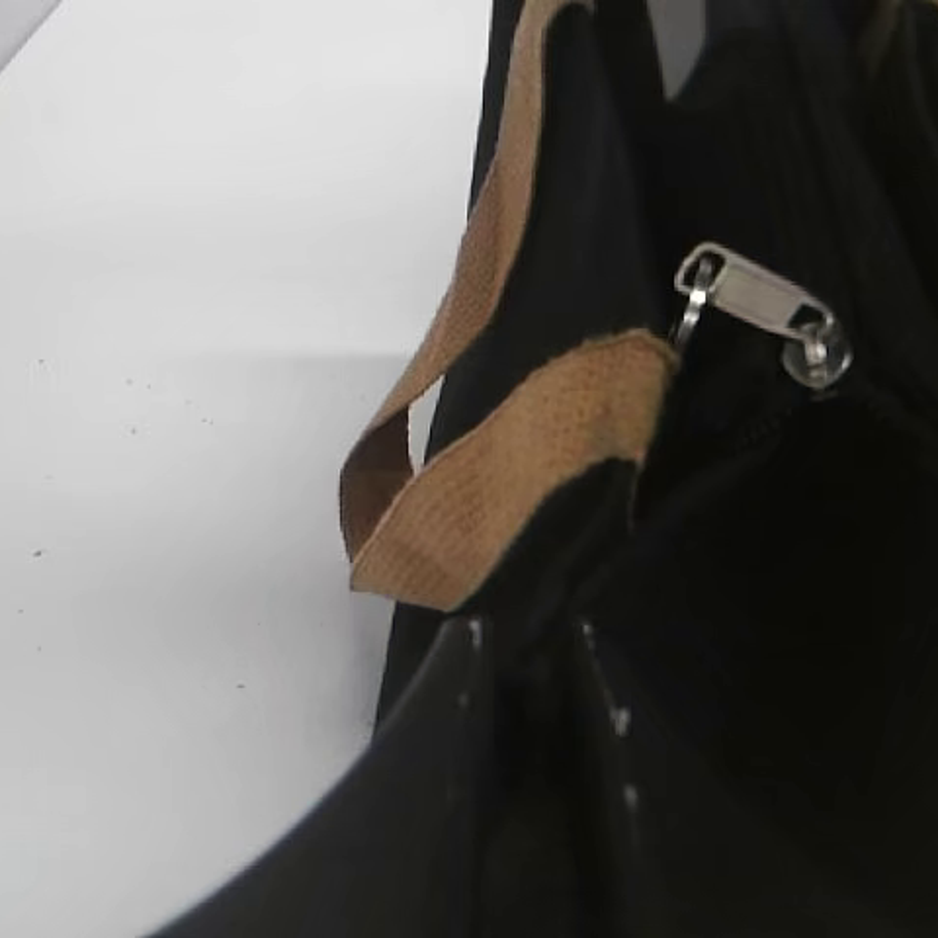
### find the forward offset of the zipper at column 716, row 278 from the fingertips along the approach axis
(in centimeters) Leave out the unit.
3.7

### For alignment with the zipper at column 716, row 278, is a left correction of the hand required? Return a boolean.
false

